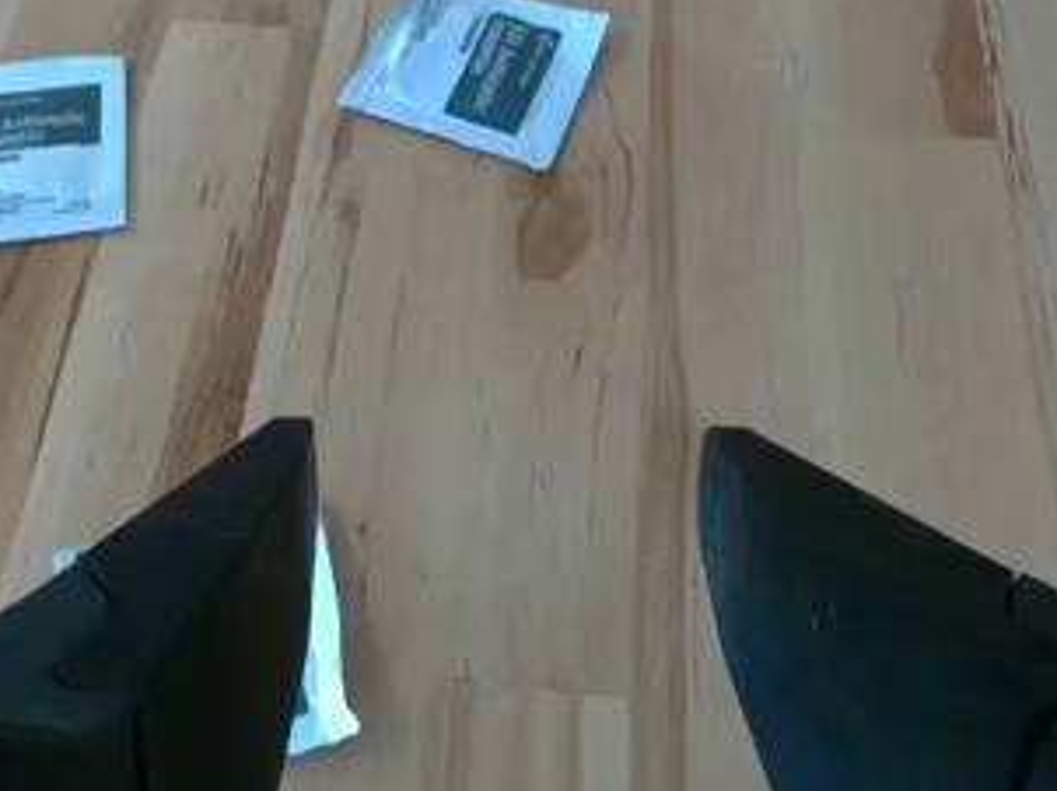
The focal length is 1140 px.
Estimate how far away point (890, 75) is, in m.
0.299
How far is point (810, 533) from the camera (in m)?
0.084
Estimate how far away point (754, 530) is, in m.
0.093
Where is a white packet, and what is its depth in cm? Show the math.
Position in the image: (474, 68)
Opposite edges: (380, 30), (580, 95)
Size in the image = sqrt((580 - 380)^2 + (95 - 30)^2) = 210 px
True size: about 5.8 cm
Depth = focal length * true size / size in the image = 1140 * 5.8 / 210 = 31.5 cm
